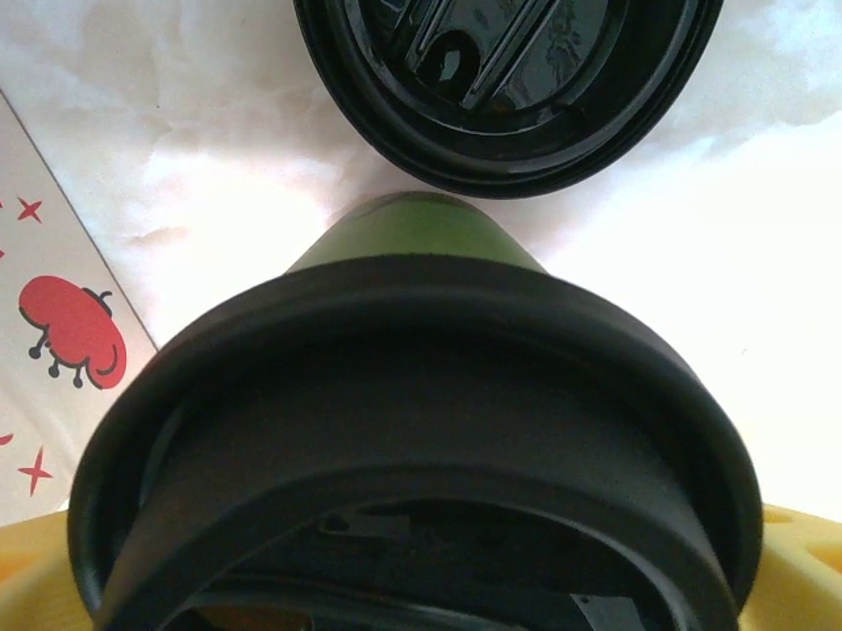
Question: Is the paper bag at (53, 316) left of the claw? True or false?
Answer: True

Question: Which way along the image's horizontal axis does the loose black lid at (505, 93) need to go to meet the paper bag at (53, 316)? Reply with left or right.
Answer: left

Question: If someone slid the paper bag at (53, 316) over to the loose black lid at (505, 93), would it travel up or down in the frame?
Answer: up

